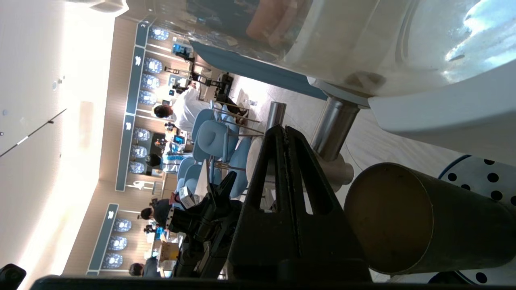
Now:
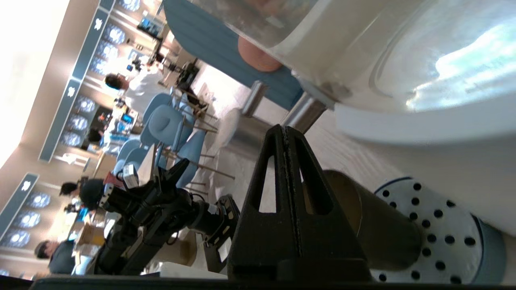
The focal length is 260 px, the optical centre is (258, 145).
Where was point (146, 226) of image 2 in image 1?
[210, 241]
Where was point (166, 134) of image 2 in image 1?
[215, 147]
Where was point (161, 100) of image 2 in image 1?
[204, 116]
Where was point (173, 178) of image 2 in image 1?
[224, 192]
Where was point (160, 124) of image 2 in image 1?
[208, 139]
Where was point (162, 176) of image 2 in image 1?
[214, 192]
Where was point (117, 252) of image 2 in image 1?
[190, 267]
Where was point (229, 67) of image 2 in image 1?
[257, 72]
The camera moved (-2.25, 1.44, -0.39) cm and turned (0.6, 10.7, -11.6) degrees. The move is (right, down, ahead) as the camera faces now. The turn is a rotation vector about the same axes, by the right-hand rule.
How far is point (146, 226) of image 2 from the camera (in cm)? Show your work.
Same point in image 1: (210, 241)
Lens distortion: small
With the camera's turn undone = (210, 241) rotated by (-0.6, -10.7, 11.6) degrees = (137, 233)
Parallax in x = 137 − 146 = -9 px, too small to triangulate
Estimated depth ≈ 71.8 cm
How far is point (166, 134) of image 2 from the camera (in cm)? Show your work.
Same point in image 1: (215, 147)
Lens distortion: small
With the camera's turn undone = (215, 147) rotated by (-0.6, -10.7, 11.6) degrees = (163, 136)
Parallax in x = 163 − 166 = -3 px, too small to triangulate
Estimated depth ≈ 279.8 cm
